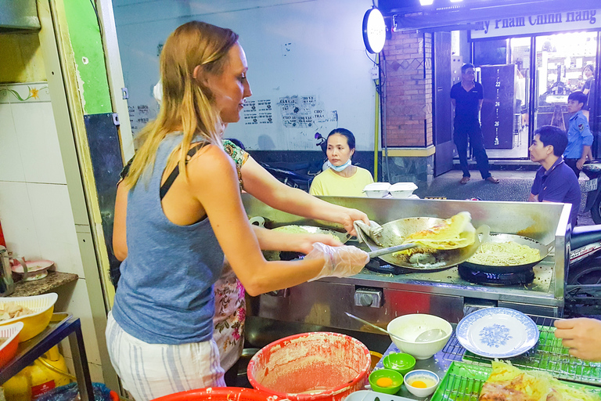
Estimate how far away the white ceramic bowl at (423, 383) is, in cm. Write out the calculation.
Endpoints: (403, 382), (439, 382)
Actual size ~ 12.4 cm
Apparent size = 439 - 403 = 36 px
Focal length ~ 460 px
Depth = focal length * actual size / apparent size = 460 * 12.4 / 36 = 158.4 cm
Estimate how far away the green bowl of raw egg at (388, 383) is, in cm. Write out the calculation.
Endpoints: (368, 380), (403, 380)
Actual size ~ 12.2 cm
Apparent size = 403 - 368 = 35 px
Depth = focal length * actual size / apparent size = 460 * 12.2 / 35 = 160.3 cm
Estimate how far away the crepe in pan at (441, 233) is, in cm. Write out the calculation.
Endpoints: (403, 243), (470, 213)
Actual size ~ 37.2 cm
Apparent size = sqrt((470 - 403)**2 + (243 - 213)**2) = 73 px
Depth = focal length * actual size / apparent size = 460 * 37.2 / 73 = 234.4 cm
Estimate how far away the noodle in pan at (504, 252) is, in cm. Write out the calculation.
Endpoints: (468, 259), (541, 259)
Actual size ~ 38.4 cm
Apparent size = 541 - 468 = 73 px
Depth = focal length * actual size / apparent size = 460 * 38.4 / 73 = 242.0 cm
